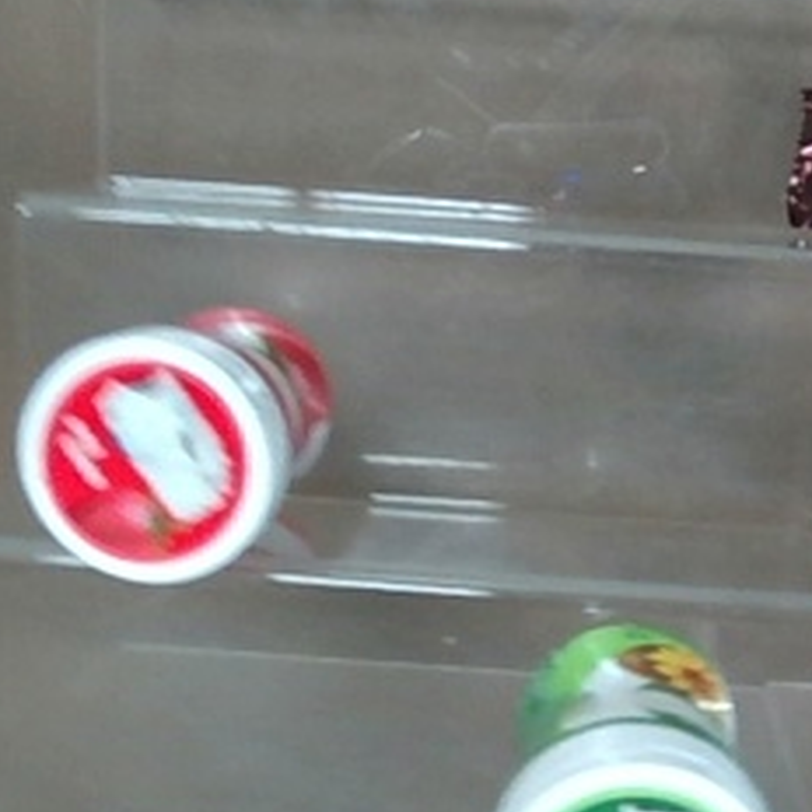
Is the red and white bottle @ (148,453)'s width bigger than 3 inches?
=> nope
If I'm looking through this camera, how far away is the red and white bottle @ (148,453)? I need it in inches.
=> 11.5 inches
